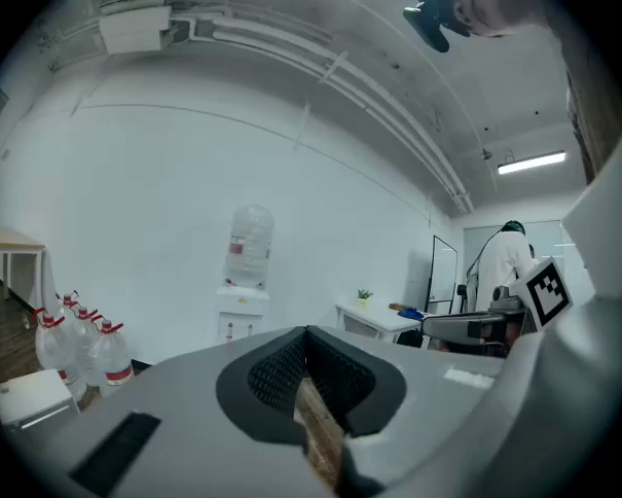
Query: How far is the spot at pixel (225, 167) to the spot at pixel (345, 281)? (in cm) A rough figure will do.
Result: 144 cm
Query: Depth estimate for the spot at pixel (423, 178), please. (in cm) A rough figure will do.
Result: 236 cm
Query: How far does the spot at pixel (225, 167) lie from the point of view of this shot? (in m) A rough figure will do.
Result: 1.01 m
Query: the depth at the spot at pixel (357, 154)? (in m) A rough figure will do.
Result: 1.61 m
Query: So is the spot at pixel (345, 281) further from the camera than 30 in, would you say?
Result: yes
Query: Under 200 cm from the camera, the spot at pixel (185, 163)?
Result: yes
